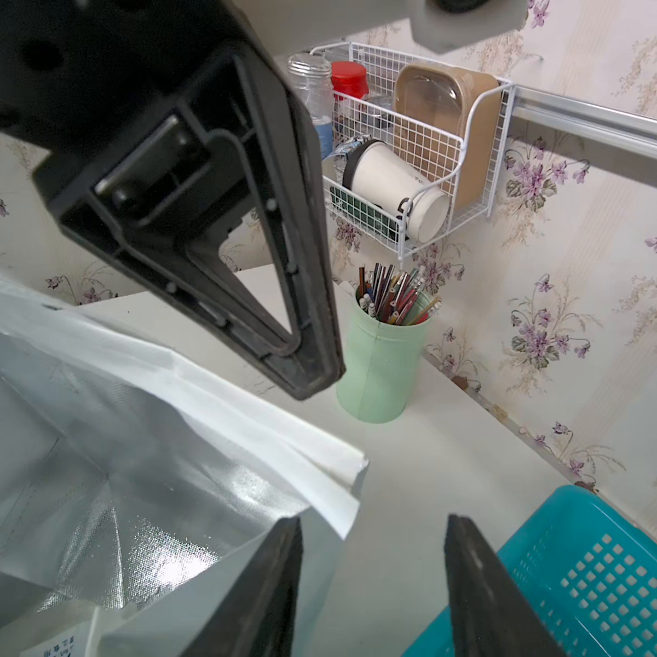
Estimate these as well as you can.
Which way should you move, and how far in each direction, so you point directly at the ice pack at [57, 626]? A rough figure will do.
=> 9in left, 8in down
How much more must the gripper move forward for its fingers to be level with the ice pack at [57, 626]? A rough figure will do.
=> approximately 3in
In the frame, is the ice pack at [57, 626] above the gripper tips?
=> no
